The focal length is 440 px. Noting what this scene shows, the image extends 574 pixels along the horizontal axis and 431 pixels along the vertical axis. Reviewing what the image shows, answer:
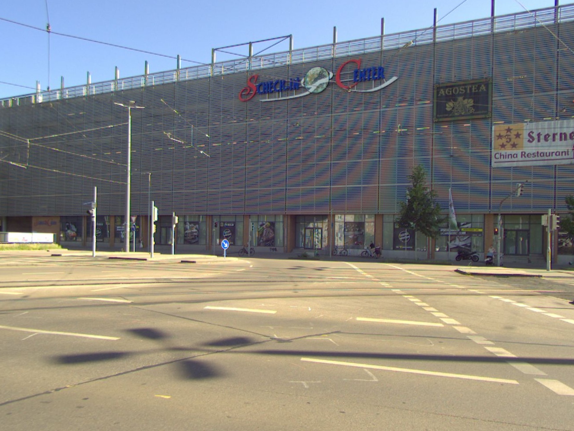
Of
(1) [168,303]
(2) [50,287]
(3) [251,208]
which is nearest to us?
(1) [168,303]

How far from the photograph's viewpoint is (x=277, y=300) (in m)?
9.30

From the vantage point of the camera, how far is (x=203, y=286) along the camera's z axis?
11.5 meters

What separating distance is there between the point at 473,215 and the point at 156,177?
128 feet

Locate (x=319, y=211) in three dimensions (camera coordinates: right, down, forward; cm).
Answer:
(381, -51, 5368)

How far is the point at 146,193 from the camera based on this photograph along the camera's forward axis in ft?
193

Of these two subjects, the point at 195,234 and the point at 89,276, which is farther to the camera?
the point at 195,234

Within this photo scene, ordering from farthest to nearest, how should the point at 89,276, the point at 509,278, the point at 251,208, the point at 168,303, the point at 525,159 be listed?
the point at 251,208 > the point at 525,159 > the point at 509,278 > the point at 89,276 > the point at 168,303

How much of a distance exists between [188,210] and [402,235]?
26836 mm

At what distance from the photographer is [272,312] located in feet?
26.3

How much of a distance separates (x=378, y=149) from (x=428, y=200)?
11.0 m

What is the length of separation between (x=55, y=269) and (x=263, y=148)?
40009mm

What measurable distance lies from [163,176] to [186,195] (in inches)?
185

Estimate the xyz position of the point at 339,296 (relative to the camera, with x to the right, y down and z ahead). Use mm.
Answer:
(1224, 1841, 10331)

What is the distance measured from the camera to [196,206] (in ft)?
186

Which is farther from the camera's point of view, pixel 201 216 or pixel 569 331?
pixel 201 216

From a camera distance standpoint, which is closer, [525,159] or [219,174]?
[525,159]

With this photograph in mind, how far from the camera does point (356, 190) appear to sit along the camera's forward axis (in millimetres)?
49710

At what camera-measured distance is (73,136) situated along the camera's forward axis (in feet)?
208

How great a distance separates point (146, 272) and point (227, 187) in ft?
131

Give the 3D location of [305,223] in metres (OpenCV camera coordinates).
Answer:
(2.14, 0.94, 54.17)

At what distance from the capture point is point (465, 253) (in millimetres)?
44136

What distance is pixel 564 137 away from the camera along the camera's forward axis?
4363cm
